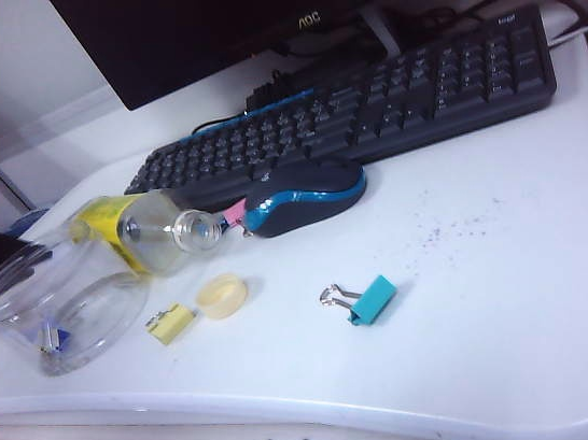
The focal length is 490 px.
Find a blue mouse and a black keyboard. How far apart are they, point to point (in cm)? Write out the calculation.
Blue mouse: at (301, 194), depth: about 34.1 cm
Black keyboard: at (463, 83), depth: about 36.6 cm
Gap across the image: about 14.7 cm
Depth gap = 36.6 - 34.1 = 2.5 cm
Distance = sqrt(gap across the image^2 + depth gap^2) = sqrt(14.7^2 + 2.5^2) = 14.9 cm
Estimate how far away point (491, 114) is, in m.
0.337
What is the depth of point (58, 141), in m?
0.805
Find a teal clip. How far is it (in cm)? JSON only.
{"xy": [372, 301], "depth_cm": 24.6}
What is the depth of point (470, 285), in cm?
24.0
